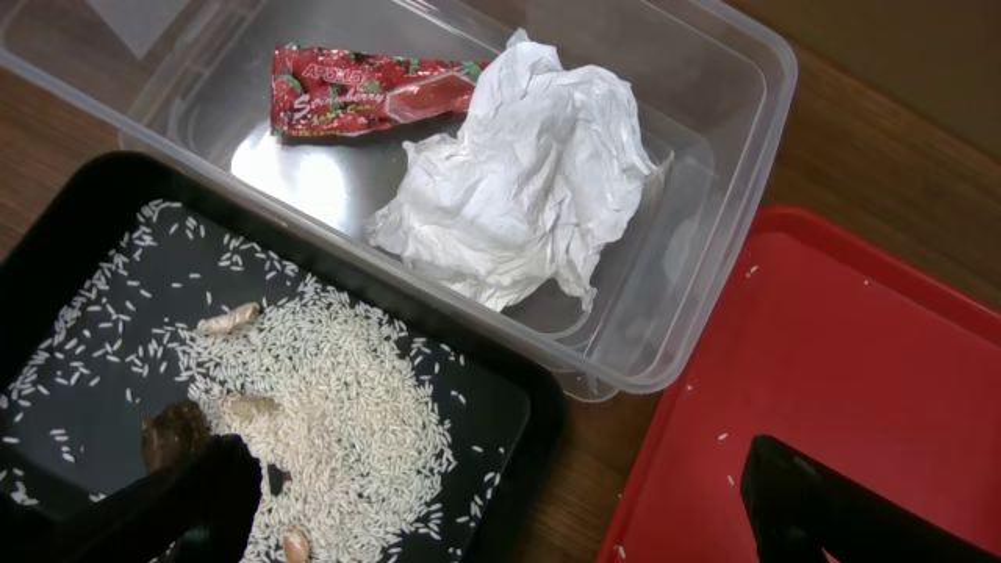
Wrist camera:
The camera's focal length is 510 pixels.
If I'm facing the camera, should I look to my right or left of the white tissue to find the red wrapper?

right

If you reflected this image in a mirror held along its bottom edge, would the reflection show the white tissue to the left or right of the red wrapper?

right

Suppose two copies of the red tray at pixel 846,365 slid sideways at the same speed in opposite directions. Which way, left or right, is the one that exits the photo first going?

right

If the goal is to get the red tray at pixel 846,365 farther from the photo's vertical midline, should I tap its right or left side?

left

